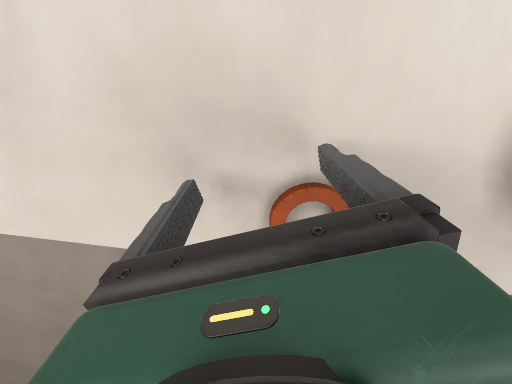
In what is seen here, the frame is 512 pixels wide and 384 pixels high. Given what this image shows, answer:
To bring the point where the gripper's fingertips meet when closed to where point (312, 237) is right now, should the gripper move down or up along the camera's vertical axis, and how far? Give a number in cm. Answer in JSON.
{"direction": "down", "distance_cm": 3.0}

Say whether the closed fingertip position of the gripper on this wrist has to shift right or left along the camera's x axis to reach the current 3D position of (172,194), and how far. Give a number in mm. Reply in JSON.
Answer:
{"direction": "left", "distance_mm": 93}

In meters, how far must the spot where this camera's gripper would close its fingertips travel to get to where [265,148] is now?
0.04

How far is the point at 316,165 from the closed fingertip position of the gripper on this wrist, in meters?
0.07

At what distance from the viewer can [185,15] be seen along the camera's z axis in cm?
15.6

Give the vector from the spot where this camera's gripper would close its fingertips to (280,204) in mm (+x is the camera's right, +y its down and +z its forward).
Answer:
(25, 29, 33)

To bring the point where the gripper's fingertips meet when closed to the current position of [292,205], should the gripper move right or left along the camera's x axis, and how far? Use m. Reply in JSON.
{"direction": "right", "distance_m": 0.038}

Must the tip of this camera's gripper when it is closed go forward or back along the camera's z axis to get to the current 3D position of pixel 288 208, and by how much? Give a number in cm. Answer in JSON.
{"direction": "forward", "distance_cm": 3.5}

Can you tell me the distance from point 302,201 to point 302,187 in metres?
0.01

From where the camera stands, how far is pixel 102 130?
19.4 cm

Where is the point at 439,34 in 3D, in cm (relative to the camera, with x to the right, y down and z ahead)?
(14.5, -12.5, 16.4)

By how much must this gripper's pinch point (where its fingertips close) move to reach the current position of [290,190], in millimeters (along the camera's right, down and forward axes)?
(35, 14, 33)

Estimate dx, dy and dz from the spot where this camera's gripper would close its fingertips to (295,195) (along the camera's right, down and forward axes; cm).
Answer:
(4.0, 1.9, 2.8)

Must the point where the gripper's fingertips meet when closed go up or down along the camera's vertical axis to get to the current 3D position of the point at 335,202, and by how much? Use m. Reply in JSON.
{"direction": "down", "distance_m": 0.026}

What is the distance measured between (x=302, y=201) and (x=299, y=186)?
0.63 inches

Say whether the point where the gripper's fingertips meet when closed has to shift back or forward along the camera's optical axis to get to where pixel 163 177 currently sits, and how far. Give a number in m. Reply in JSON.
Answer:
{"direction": "forward", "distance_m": 0.032}

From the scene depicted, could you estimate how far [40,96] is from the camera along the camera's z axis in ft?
0.59

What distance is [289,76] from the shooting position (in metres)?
0.18

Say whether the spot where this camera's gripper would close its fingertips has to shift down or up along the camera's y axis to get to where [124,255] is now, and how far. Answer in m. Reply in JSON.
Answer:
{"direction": "down", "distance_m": 0.048}

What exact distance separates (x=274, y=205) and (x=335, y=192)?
0.212 feet
